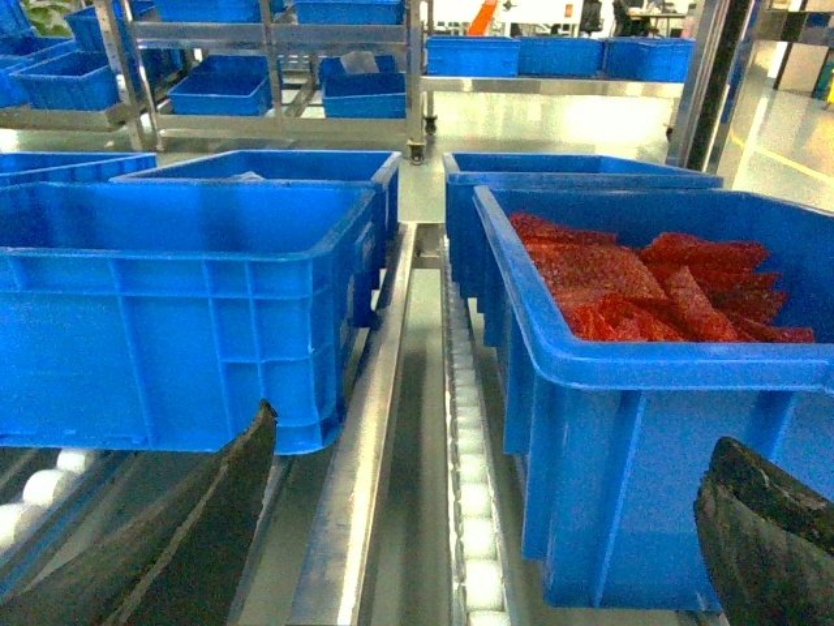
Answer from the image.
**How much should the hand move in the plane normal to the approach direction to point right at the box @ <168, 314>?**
To line the gripper up with the box @ <168, 314> in its own frame, it should move 18.6 centimeters to the left and 10.1 centimeters down.

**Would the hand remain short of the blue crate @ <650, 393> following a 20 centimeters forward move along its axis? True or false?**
False

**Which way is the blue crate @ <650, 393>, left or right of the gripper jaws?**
Right for the blue crate @ <650, 393>.

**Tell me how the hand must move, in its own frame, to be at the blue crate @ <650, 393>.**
It's 8.5 centimeters to the right, 6.6 centimeters down and 10.2 centimeters forward in the gripper's frame.

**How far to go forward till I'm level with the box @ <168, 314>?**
22.6 centimeters forward.

